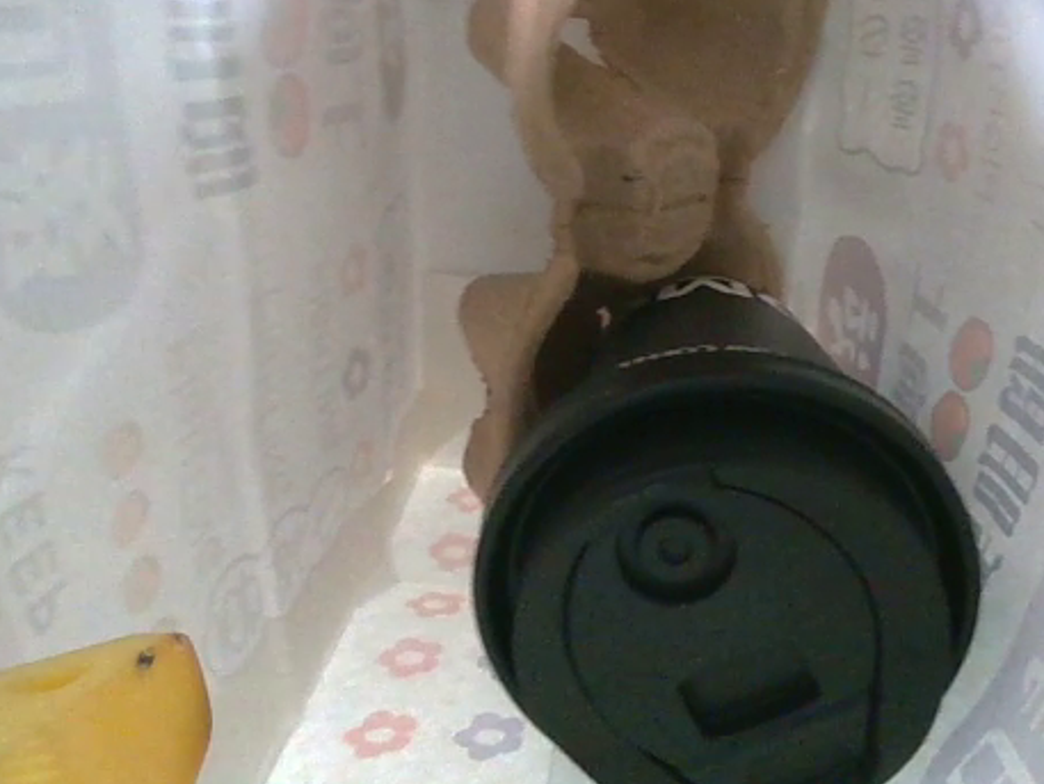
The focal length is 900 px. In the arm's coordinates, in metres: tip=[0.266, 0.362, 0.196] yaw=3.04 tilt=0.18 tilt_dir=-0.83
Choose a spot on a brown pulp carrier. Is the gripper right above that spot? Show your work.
Brown pulp carrier: at (668, 40)
Where the gripper would land: (676, 502)
Offset right in the image ≈ -0.012 m
Offset up in the image ≈ 0.063 m
Image right, in the arm's axes = (cos(yaw), sin(yaw)) = (cos(3.04), sin(3.04)) = (-0.995, 0.101)
Image up, in the arm's axes = (-sin(yaw), cos(yaw)) = (-0.101, -0.995)
Move = offset right × image right + offset up × image up = -0.012 × (-0.995, 0.101) + 0.063 × (-0.101, -0.995) = (0.006, -0.064) m
New position = tip + move = (0.266, 0.362) + (0.006, -0.064) = (0.272, 0.298) m
Length of the move = √(0.006² + (-0.064)²) = 0.064 m
Lined up (within 0.02 m)? 0.064 ≥ 0.02, so no
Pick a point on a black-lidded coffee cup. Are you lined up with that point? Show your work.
Black-lidded coffee cup: at (729, 616)
Where the gripper would land: (676, 502)
Offset right in the image ≈ 0.008 m
Offset up in the image ≈ -0.019 m
Image right, in the arm's axes = (cos(yaw), sin(yaw)) = (cos(3.04), sin(3.04)) = (-0.995, 0.101)
Image up, in the arm's axes = (-sin(yaw), cos(yaw)) = (-0.101, -0.995)
Move = offset right × image right + offset up × image up = 0.008 × (-0.995, 0.101) + (-0.019) × (-0.101, -0.995) = (-0.006, 0.020) m
New position = tip + move = (0.266, 0.362) + (-0.006, 0.020) = (0.260, 0.382) m
Length of the move = √((-0.006)² + 0.020²) = 0.021 m
Lined up (within 0.02 m)? 0.021 ≥ 0.02, so no
